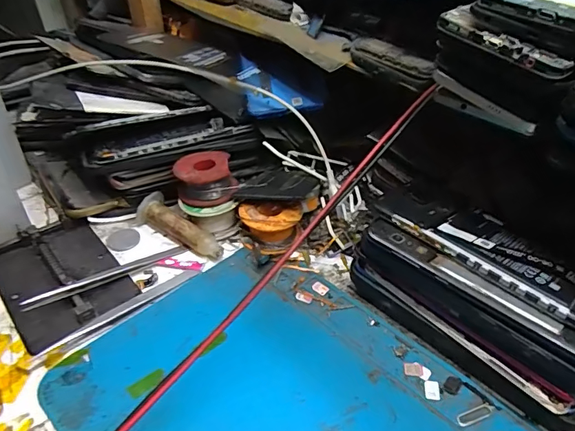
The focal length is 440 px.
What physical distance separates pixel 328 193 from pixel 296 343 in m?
0.156

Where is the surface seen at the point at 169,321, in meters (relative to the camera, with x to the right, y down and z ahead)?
(-0.085, 0.077, 0.322)

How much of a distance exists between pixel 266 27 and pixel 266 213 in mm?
172

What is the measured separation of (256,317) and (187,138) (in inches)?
7.12

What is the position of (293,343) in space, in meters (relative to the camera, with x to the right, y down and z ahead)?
(0.005, 0.089, 0.309)

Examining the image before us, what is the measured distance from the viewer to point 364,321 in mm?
323

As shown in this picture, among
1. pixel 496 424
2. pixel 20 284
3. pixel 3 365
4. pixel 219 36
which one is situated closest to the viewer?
pixel 496 424

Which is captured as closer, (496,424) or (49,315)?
(496,424)

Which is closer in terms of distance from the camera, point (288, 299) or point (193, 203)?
point (288, 299)

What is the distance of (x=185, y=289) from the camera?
34.6 centimetres

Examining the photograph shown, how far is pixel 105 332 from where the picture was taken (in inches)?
12.29

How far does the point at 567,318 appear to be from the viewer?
232 mm

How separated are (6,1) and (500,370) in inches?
48.92

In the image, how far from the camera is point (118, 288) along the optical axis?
0.344 m

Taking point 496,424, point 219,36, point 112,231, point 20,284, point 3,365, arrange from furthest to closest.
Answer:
point 219,36 → point 112,231 → point 20,284 → point 3,365 → point 496,424

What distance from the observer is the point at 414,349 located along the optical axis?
1.003 feet

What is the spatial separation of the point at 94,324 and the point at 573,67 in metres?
0.326

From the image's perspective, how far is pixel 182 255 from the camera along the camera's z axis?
37.3 centimetres

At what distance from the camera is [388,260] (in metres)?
0.303

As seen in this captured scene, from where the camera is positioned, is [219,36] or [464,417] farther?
[219,36]

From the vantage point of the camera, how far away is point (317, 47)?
1.173 feet

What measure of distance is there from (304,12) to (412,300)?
27.0cm

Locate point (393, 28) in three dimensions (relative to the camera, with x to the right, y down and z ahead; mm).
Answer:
(84, -147, 344)
